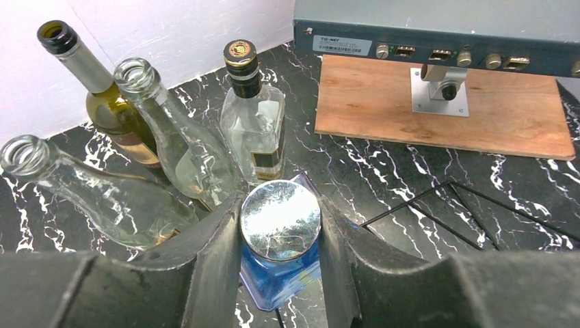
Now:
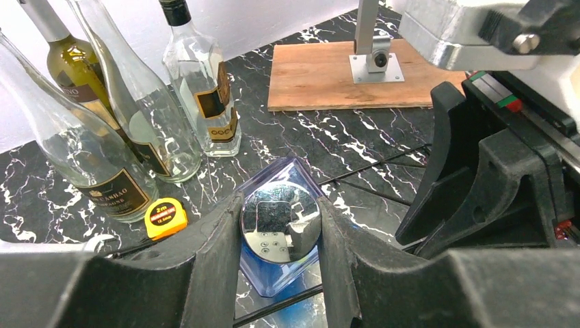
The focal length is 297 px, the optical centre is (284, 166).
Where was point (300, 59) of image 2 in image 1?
[354, 65]
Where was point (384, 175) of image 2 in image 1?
[429, 234]
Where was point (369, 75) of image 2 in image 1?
[430, 102]
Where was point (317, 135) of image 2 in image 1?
[365, 173]
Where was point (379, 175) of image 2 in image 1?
[425, 233]
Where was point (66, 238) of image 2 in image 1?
hidden
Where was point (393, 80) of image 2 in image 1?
[456, 113]
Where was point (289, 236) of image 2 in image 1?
moved
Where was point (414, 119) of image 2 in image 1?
[471, 167]
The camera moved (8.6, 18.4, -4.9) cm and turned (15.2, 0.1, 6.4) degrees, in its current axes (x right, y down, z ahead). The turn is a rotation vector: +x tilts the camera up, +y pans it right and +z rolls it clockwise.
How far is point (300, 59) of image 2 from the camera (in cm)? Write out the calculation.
Same point in image 1: (354, 65)
Lens distortion: small
With the camera's turn undone = (354, 65) rotated by (-15.2, -0.1, -6.4) degrees = (343, 141)
Shift in y = 141 - 59 = 82 px
Pixels from centre = 141 - 166 = -25 px
Depth = (focal length * move down - pixels from centre * move ahead) / shift = (297 * 18.4 - (-25) * (-4.9)) / 82 = (5464.8 - 122.5) / 82 = 5342.3 / 82 = 65.2 cm
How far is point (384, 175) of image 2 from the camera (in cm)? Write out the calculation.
Same point in image 1: (429, 234)
Lens distortion: small
With the camera's turn undone = (429, 234) rotated by (-15.2, -0.1, -6.4) degrees = (454, 305)
Shift in y = 305 - 175 = 130 px
Pixels from centre = 305 - 166 = 139 px
Depth = (focal length * move down - pixels from centre * move ahead) / shift = (297 * 18.4 - 139 * (-4.9)) / 130 = (5464.8 - (-681.1)) / 130 = 6145.9 / 130 = 47.3 cm
